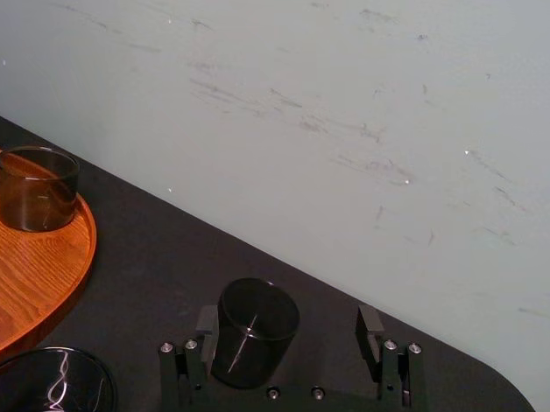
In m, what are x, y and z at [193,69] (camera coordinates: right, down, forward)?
(-0.098, -0.165, 0.418)

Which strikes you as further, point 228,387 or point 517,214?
point 517,214

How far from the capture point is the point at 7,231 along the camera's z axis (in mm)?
322

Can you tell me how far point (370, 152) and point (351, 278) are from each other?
16.6 centimetres

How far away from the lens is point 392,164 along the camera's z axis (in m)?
0.389

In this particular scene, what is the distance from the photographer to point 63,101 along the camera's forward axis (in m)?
0.489

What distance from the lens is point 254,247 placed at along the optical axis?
46.0cm

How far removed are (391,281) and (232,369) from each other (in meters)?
0.252

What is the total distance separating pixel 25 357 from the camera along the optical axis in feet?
0.572

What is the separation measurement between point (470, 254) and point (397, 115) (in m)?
0.182

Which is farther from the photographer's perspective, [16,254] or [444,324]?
[444,324]

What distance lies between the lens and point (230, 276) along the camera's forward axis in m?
0.387

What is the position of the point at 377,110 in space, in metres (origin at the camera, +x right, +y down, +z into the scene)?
(0.111, -0.104, 0.375)

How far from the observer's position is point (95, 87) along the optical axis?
1.528ft

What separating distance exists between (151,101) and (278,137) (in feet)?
0.573

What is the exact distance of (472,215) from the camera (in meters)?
0.382

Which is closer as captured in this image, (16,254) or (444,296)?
(16,254)

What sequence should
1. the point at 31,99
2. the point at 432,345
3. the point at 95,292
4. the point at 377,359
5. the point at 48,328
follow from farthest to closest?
the point at 31,99, the point at 432,345, the point at 95,292, the point at 48,328, the point at 377,359

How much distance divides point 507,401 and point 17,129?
73.9 centimetres

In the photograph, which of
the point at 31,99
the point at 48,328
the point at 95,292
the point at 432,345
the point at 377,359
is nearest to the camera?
the point at 377,359

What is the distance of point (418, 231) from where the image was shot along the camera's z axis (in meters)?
0.405

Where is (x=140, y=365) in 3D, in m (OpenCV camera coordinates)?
(-0.102, 0.121, 0.257)

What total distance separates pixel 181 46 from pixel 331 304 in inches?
14.08
